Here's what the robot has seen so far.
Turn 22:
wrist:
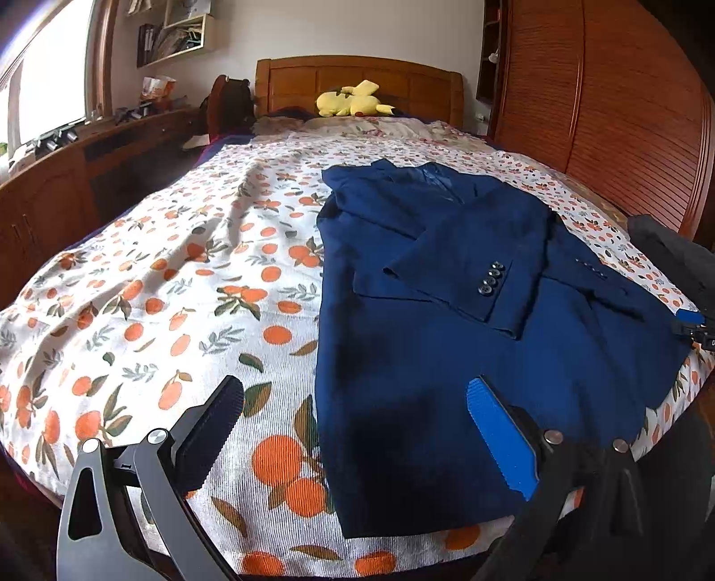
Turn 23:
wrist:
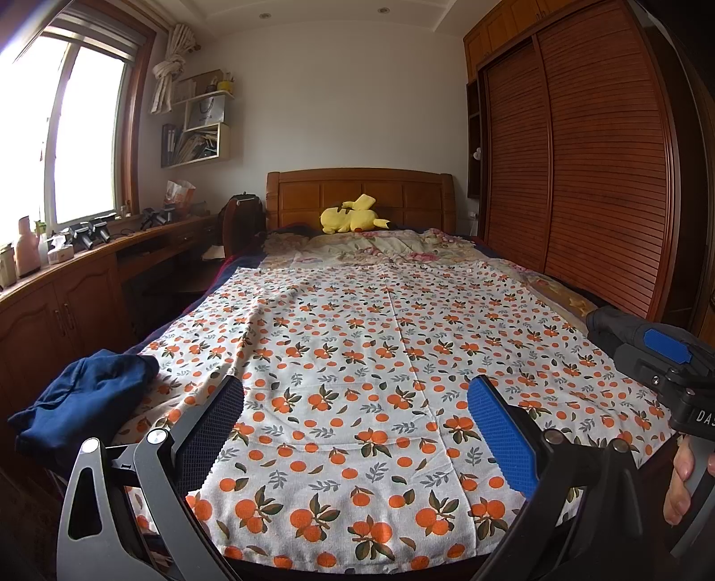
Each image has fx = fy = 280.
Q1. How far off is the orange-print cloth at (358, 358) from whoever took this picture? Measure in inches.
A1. 23.4 inches

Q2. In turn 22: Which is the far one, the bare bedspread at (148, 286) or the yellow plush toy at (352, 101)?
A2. the yellow plush toy

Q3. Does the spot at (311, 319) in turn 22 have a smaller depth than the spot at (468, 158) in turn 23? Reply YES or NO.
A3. YES

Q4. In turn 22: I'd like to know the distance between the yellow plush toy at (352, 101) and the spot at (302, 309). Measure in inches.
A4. 66.8 inches

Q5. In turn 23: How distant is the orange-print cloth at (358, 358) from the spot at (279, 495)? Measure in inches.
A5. 14.4 inches

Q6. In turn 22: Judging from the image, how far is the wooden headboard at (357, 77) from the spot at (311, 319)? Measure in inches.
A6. 76.7 inches

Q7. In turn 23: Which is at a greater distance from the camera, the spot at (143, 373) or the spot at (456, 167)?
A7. the spot at (456, 167)

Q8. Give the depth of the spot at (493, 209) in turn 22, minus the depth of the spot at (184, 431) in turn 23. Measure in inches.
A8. 12.7 inches

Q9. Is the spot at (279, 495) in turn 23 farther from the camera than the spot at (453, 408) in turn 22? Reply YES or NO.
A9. YES

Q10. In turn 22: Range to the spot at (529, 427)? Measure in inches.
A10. 2.6 inches

